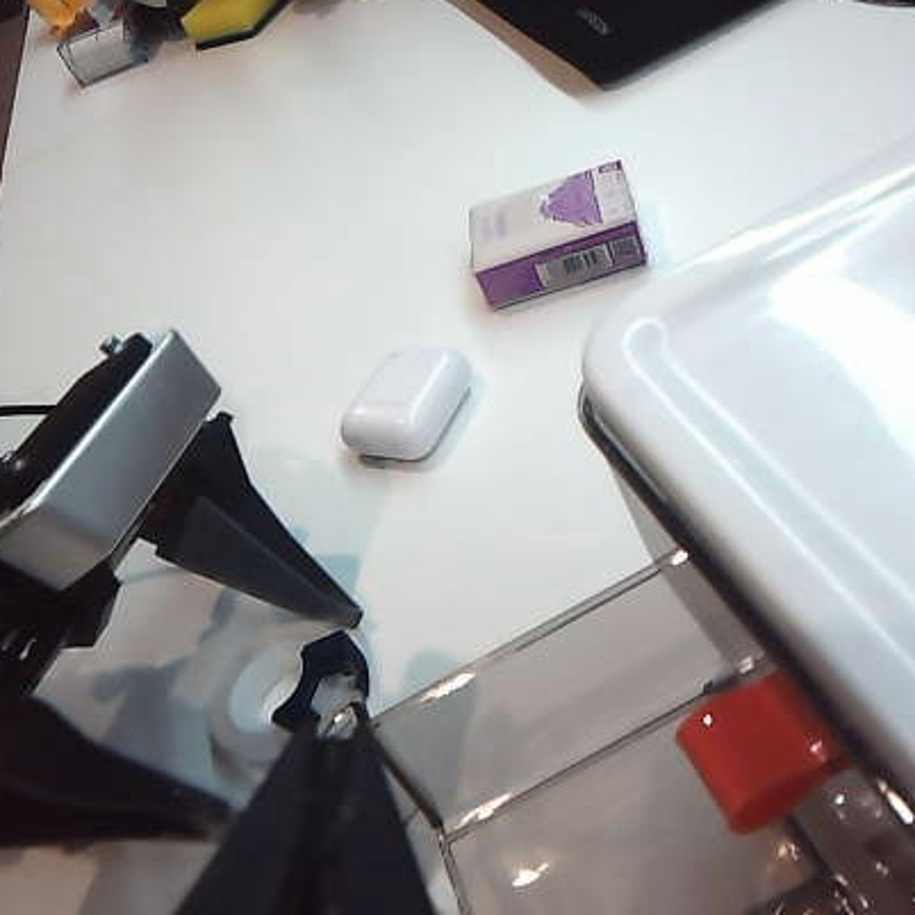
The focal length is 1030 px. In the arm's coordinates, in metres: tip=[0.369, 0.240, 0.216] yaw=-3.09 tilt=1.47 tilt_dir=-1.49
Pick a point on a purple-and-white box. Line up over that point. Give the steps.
Purple-and-white box: at (549, 237)
Spot straight below the gripper: below the picture
Gap right in the picture ≈ 0.004 m
Gap up in the picture ≈ 0.338 m
Picture right, in the arm's axes = (cos(yaw), sin(yaw)) = (cos(-3.09), sin(-3.09)) = (-0.999, -0.052)
Picture up, in the arm's axes = (-sin(yaw), cos(yaw)) = (0.052, -0.999)
Move = gap right × picture right + gap up × picture up = 0.004 × (-0.999, -0.052) + 0.338 × (0.052, -0.999) = (0.014, -0.338) m
New position = tip + move = (0.369, 0.240) + (0.014, -0.338) = (0.383, -0.098) m
Length of the move = √(0.014² + (-0.338)²) = 0.338 m
Already lined up (within 0.02 m)? 0.338 ≥ 0.02, so no
